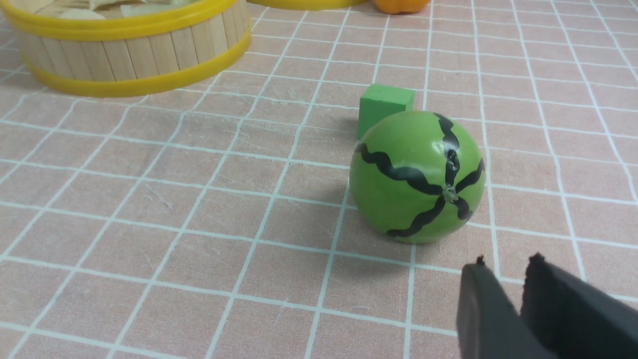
[request] What's the minimum gripper opening that fits around the toy watermelon @ (x=417, y=167) in metres?
[reply] 0.072
[request] i need the depth for the toy watermelon @ (x=417, y=167)
I need it in metres.
[reply] 0.228
